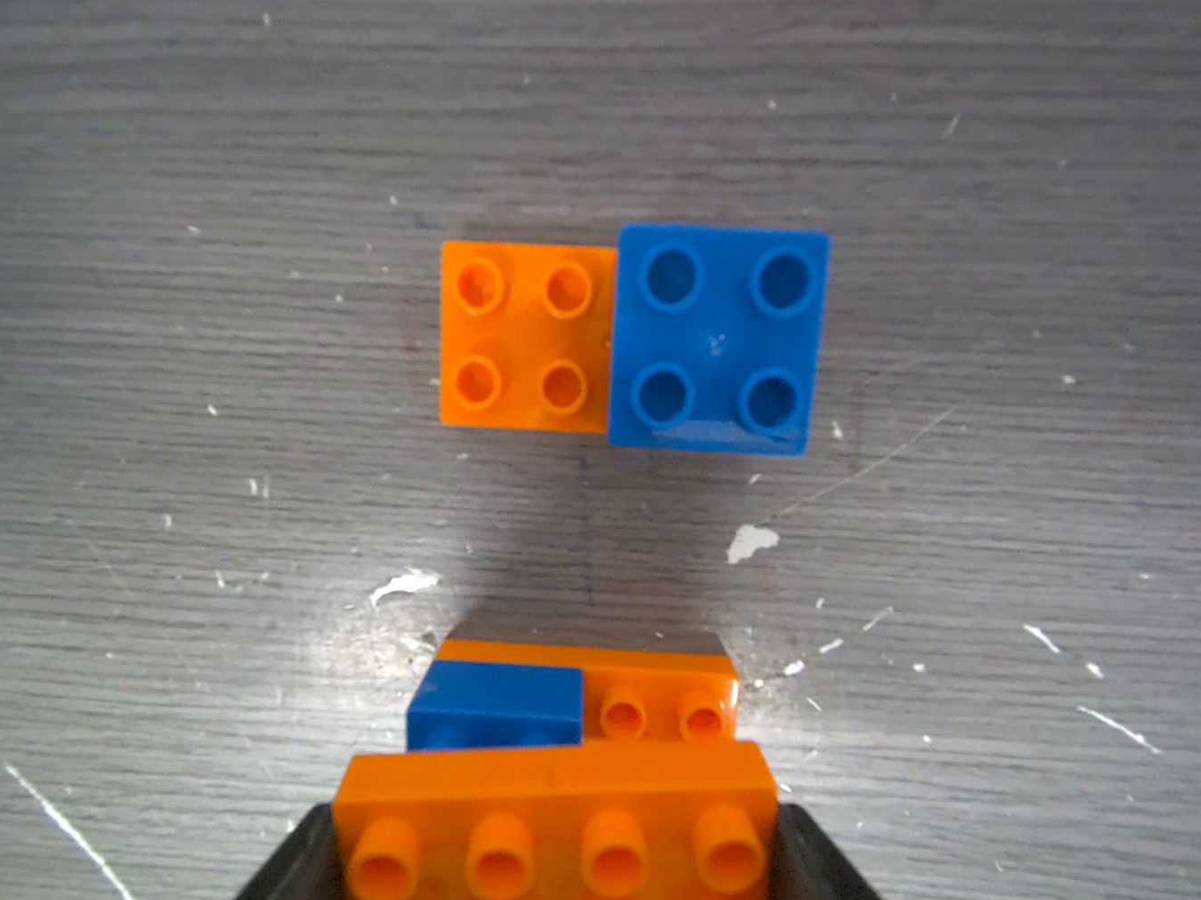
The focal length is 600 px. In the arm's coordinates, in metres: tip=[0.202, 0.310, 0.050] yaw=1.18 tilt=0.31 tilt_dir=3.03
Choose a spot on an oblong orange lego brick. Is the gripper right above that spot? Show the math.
Oblong orange lego brick: pixel (552, 864)
Spot straight below the gripper: (577, 832)
Error right in the image: about -0.002 m
Error up in the image: about 0.003 m
Image right, in the arm's axes = (cos(yaw), sin(yaw)) = (cos(1.18), sin(1.18)) = (0.381, 0.925)
Image up, in the arm's axes = (-sin(yaw), cos(yaw)) = (-0.925, 0.381)
Move = error right * image right + error up * image up = -0.002 * (0.381, 0.925) + 0.003 * (-0.925, 0.381) = (-0.004, -0.001) m
New position = tip + move = (0.202, 0.310) + (-0.004, -0.001) = (0.198, 0.309) m
Distance to move = sqrt((-0.004)^2 + (-0.001)^2) = 0.004 m
Lined up (within 0.02 m)? 0.004 < 0.02, so yes
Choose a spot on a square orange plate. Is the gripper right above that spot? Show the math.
Square orange plate: pixel (526, 335)
Spot straight below the gripper: (577, 832)
Error right in the image: about -0.013 m
Error up in the image: about 0.073 m
Image right, in the arm's axes = (cos(yaw), sin(yaw)) = (cos(1.18), sin(1.18)) = (0.381, 0.925)
Image up, in the arm's axes = (-sin(yaw), cos(yaw)) = (-0.925, 0.381)
Move = error right * image right + error up * image up = -0.013 * (0.381, 0.925) + 0.073 * (-0.925, 0.381) = (-0.072, 0.016) m
New position = tip + move = (0.202, 0.310) + (-0.072, 0.016) = (0.130, 0.326) m
Distance to move = sqrt((-0.072)^2 + 0.016^2) = 0.074 m
Lined up (within 0.02 m)? 0.074 >= 0.02, so no
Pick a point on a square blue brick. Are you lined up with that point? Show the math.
Square blue brick: pixel (718, 340)
Spot straight below the gripper: (577, 832)
Error right in the image: about 0.020 m
Error up in the image: about 0.071 m
Image right, in the arm's axes = (cos(yaw), sin(yaw)) = (cos(1.18), sin(1.18)) = (0.381, 0.925)
Image up, in the arm's axes = (-sin(yaw), cos(yaw)) = (-0.925, 0.381)
Move = error right * image right + error up * image up = 0.020 * (0.381, 0.925) + 0.071 * (-0.925, 0.381) = (-0.058, 0.046) m
New position = tip + move = (0.202, 0.310) + (-0.058, 0.046) = (0.144, 0.356) m
Distance to move = sqrt((-0.058)^2 + 0.046^2) = 0.074 m
Lined up (within 0.02 m)? 0.074 >= 0.02, so no
